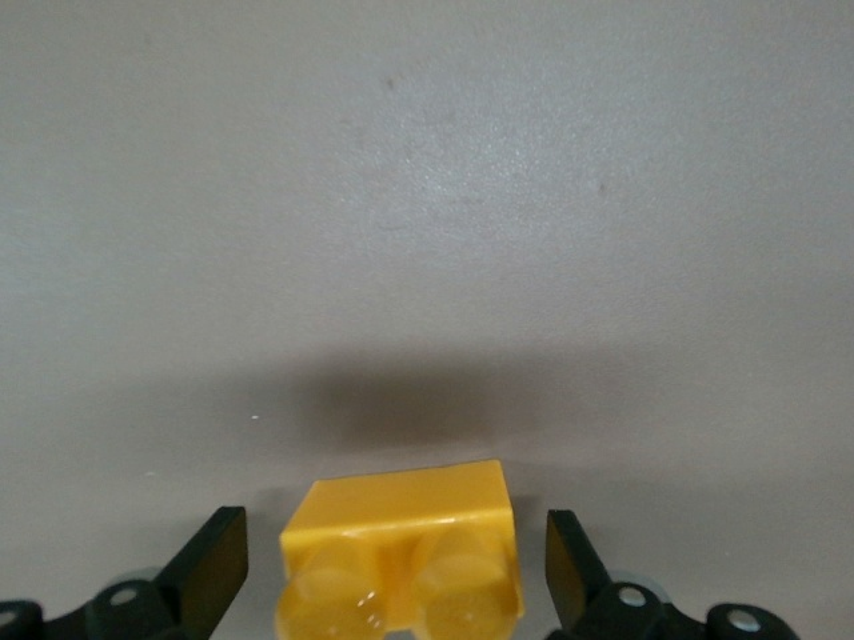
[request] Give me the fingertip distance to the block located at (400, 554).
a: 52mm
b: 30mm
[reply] b
